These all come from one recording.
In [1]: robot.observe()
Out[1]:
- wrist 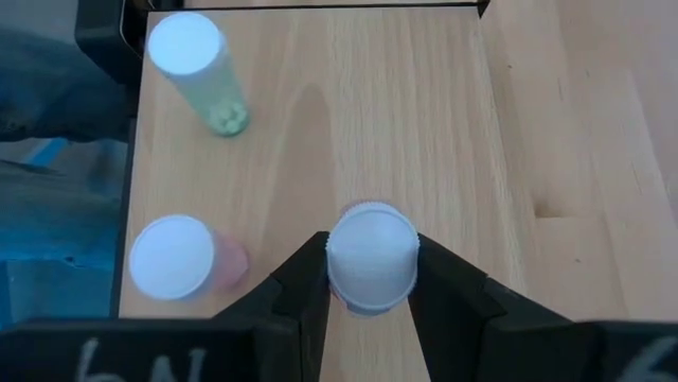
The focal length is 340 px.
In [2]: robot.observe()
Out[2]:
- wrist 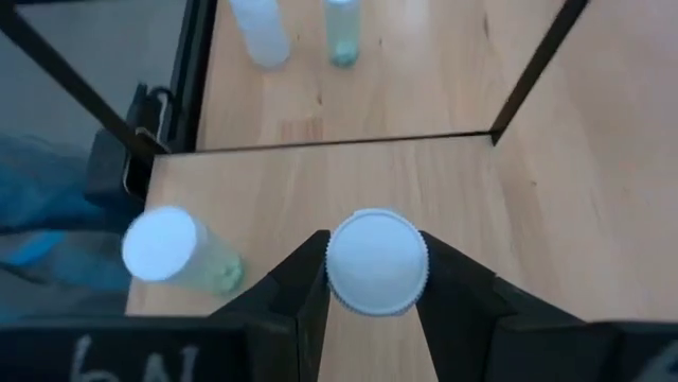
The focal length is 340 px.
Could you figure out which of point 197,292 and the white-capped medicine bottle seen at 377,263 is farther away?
Point 197,292.
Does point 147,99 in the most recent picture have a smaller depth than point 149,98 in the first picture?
Nope.
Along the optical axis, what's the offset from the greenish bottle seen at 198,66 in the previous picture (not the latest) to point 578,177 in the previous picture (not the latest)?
Approx. 10.9 centimetres.
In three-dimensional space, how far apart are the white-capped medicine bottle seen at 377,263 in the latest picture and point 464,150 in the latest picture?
Approx. 12.9 centimetres.
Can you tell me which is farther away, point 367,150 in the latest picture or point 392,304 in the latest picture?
Point 367,150 in the latest picture.
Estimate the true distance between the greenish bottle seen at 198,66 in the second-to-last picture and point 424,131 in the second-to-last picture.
Approx. 11.7 centimetres.
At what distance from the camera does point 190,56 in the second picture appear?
Approx. 29.3 centimetres.
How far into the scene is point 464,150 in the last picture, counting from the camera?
Approx. 19.3 centimetres.
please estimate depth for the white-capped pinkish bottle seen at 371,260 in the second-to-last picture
Approx. 9.0 centimetres.
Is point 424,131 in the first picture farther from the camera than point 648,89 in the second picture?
Nope.
